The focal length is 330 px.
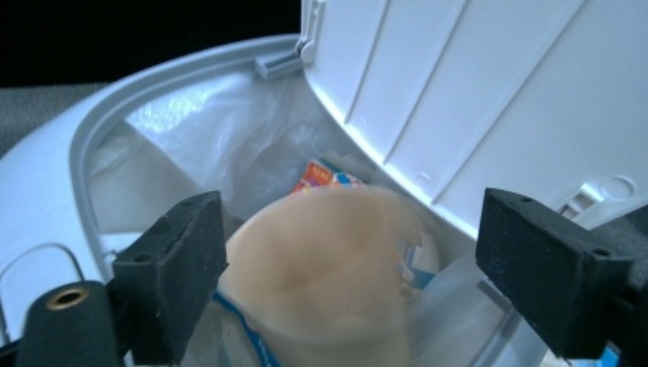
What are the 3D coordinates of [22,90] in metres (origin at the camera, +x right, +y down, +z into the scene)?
(-1.125, -0.344, 1.233)

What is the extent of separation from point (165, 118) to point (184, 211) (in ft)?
0.34

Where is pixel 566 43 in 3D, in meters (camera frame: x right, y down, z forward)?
(0.072, -0.041, 0.098)

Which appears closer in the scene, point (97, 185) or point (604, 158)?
point (604, 158)

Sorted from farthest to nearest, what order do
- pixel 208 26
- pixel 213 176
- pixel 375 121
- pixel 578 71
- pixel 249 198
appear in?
1. pixel 208 26
2. pixel 249 198
3. pixel 213 176
4. pixel 375 121
5. pixel 578 71

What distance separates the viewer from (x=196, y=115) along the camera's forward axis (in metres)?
0.17

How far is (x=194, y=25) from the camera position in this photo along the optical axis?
3.829 ft

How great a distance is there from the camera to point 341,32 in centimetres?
16.5

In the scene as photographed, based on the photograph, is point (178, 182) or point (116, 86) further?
point (178, 182)

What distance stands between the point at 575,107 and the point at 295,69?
13.9 cm

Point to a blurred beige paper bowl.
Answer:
(329, 282)

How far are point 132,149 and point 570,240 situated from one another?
0.551 feet

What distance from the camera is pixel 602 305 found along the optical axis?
6.0 cm

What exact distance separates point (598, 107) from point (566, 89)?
10 mm

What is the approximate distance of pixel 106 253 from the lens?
0.337 ft

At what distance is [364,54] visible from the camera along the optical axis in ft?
0.52

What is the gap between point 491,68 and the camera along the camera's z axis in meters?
0.12

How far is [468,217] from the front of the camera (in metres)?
0.15
